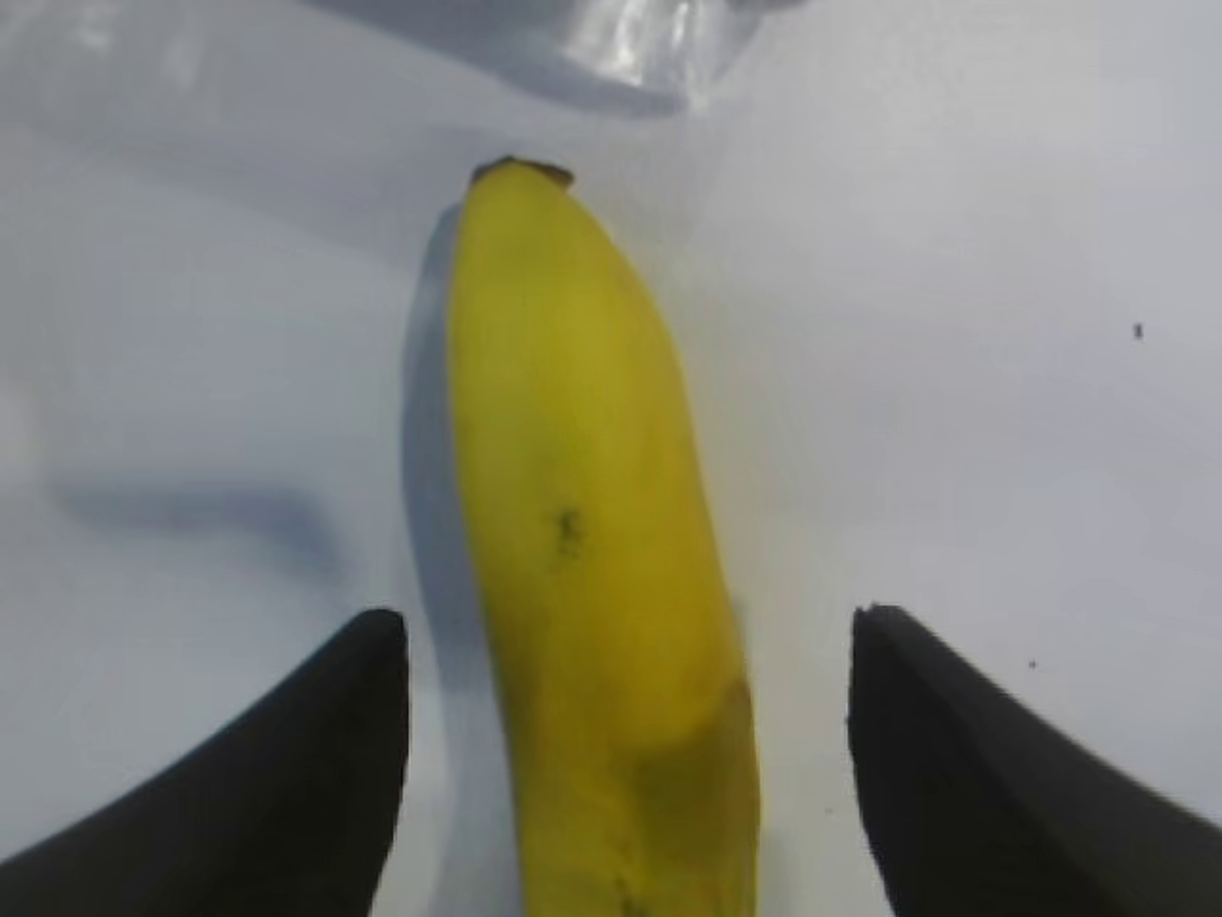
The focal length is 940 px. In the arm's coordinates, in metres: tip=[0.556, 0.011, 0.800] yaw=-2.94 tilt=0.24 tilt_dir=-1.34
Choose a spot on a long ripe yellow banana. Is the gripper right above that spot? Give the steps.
Long ripe yellow banana: pixel (592, 572)
Where the gripper would land: (630, 674)
Offset right in the picture ≈ -0.004 m
Offset up in the picture ≈ 0.015 m
Picture right, in the arm's axes = (cos(yaw), sin(yaw)) = (cos(-2.94), sin(-2.94)) = (-0.980, -0.200)
Picture up, in the arm's axes = (-sin(yaw), cos(yaw)) = (0.200, -0.980)
Move = offset right · picture right + offset up · picture up = -0.004 · (-0.980, -0.200) + 0.015 · (0.200, -0.980) = (0.007, -0.014) m
New position = tip + move = (0.556, 0.011) + (0.007, -0.014) = (0.563, -0.003) m
Distance to move = √(0.007² + (-0.014)²) = 0.016 m
Lined up (within 0.02 m)? 0.016 < 0.02, so yes
